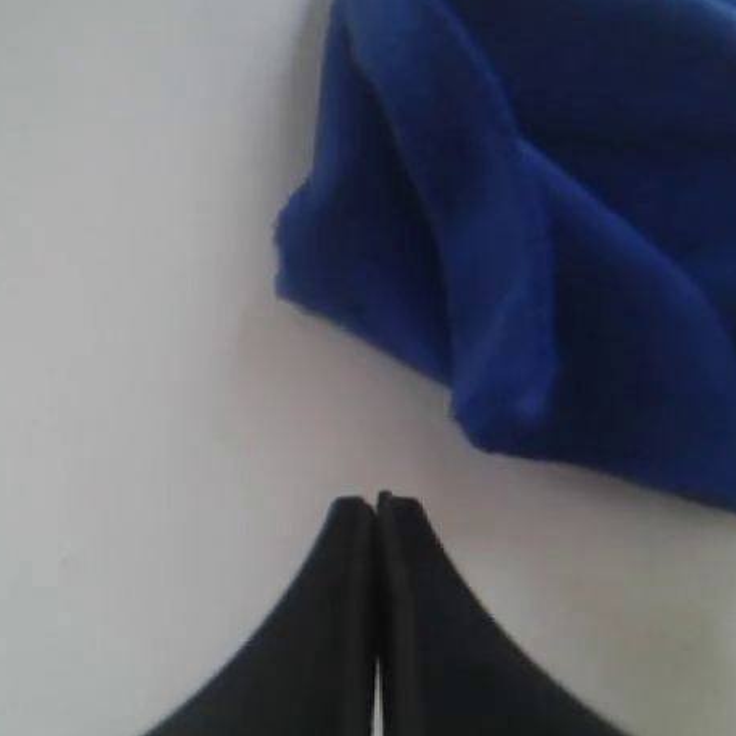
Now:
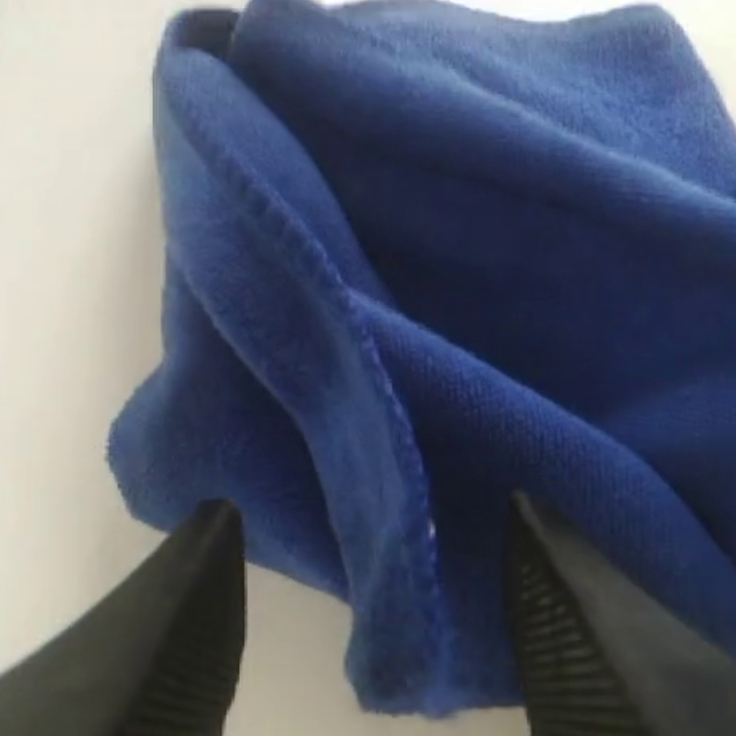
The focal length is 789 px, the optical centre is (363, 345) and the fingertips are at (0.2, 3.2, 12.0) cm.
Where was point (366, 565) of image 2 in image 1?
[482, 330]
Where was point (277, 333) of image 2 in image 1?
[441, 145]
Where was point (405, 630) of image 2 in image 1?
[518, 366]
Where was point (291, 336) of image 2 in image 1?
[450, 150]
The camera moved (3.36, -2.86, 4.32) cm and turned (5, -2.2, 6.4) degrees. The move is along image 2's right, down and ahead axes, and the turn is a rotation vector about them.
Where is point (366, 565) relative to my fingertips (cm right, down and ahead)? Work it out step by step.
In image 1: (482, 330)
Lens distortion: small
Without the rotation = (482, 330) rotated by (-5, 2.2, -6.4) degrees = (515, 384)
Parallax in y = 384 - 565 = -181 px
Pixels from centre = 384 - 345 = 39 px
Depth = (focal length * move down - pixels from centre * move ahead) / parallax = (789 * (-2.86) - 39 * 4.32) / (-181) = (-2256.54 - 168.48) / (-181) = -2425.02 / (-181) = 13.4 cm
Right of the camera = (x - centre x) * depth / focal length = (366 - 363) * 13.4 / 789 = 0.1 cm
Down from the camera = (y - centre y) * depth / focal length = (565 - 345) * 13.4 / 789 = 3.7 cm
From the fingertips = (right, down, depth) - fingertips = (0.1, 3.7, 13.4) - (0.2, 3.2, 12.0) = (-0.1, 0.5, 1.4) cm
Would the fingertips close on that exact spot? maybe
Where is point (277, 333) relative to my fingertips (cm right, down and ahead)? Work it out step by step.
In image 1: (441, 145)
Lens distortion: small
Without the rotation = (441, 145) rotated by (-5, 2.2, -6.4) degrees = (451, 207)
Parallax in x = 451 - 277 = 174 px
Pixels from centre = 451 - 363 = 88 px
Depth = (focal length * move right - pixels from centre * move ahead) / parallax = (789 * 3.36 - 88 * 4.32) / 174 = (2651.04 - 380.16) / 174 = 2270.88 / 174 = 13.1 cm
Right of the camera = (x - centre x) * depth / focal length = (277 - 363) * 13.1 / 789 = -1.4 cm
Down from the camera = (y - centre y) * depth / focal length = (333 - 345) * 13.1 / 789 = -0.2 cm
From the fingertips = (right, down, depth) - fingertips = (-1.4, -0.2, 13.1) - (0.2, 3.2, 12.0) = (-1.6, -3.4, 1.1) cm
Would the fingertips close on that exact spot? no
